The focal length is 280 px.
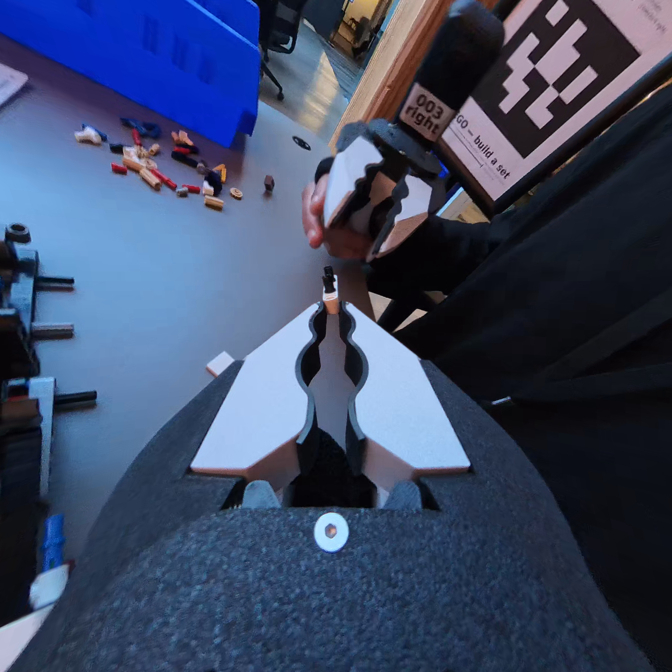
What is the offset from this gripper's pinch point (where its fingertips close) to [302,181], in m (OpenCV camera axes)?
(-0.047, -0.204, 0.247)

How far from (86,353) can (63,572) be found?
3.97 inches

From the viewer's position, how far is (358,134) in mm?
218

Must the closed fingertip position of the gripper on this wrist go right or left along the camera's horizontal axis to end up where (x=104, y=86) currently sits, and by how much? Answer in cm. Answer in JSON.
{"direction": "left", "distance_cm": 23.0}

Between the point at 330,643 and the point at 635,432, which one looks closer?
the point at 330,643

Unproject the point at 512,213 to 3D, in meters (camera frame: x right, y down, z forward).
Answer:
(0.244, -0.169, 0.389)

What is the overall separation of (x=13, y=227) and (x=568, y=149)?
2.088 feet

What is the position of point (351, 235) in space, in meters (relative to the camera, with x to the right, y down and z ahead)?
(0.015, -0.096, 0.269)

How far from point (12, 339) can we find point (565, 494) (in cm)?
30.1

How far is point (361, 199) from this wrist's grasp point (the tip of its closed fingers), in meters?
0.126

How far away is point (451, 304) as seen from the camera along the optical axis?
338mm

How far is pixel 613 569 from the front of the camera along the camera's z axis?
0.167 m

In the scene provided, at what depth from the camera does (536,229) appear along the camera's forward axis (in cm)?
30.1

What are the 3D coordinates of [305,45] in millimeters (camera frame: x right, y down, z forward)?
(-497, -4717, 4575)

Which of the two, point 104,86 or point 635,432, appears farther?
point 104,86

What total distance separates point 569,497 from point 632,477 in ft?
0.126

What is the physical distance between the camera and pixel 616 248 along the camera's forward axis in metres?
0.219

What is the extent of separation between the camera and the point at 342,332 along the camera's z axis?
13.3cm

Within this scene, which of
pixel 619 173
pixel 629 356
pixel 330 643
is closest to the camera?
pixel 330 643

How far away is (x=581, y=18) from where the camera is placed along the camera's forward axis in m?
0.379

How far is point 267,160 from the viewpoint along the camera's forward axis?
14.86 inches

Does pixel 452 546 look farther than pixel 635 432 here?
No

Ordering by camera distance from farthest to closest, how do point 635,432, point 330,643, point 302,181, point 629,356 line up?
1. point 302,181
2. point 629,356
3. point 635,432
4. point 330,643

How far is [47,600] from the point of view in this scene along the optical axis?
0.083 meters

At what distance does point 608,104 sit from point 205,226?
561mm

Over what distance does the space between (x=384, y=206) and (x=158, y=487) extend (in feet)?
0.808

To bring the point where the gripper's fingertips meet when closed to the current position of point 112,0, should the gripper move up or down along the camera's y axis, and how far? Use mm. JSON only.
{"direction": "up", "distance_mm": 262}
